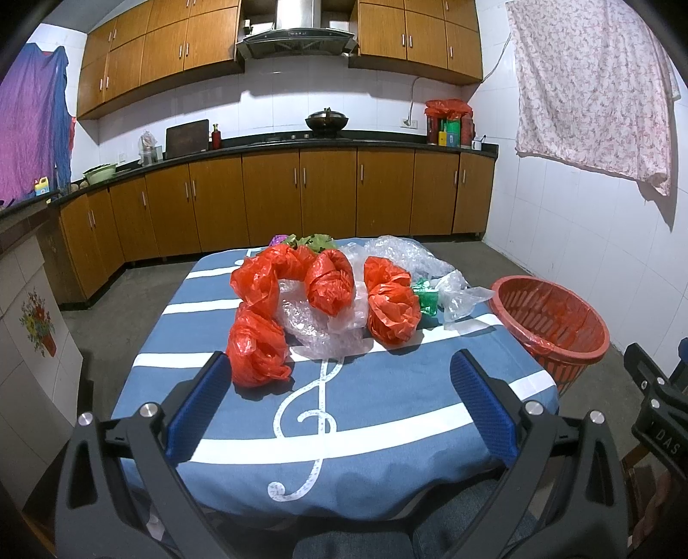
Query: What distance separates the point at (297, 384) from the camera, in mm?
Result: I'd estimate 276 millimeters.
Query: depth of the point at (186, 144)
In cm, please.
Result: Looks like 171.0 centimeters.
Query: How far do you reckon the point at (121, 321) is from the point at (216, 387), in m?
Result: Around 1.619 meters, point to point.
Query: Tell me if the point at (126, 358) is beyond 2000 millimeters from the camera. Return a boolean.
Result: False
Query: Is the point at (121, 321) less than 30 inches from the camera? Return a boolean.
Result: False
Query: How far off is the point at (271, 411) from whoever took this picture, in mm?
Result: Roughly 241 millimeters.
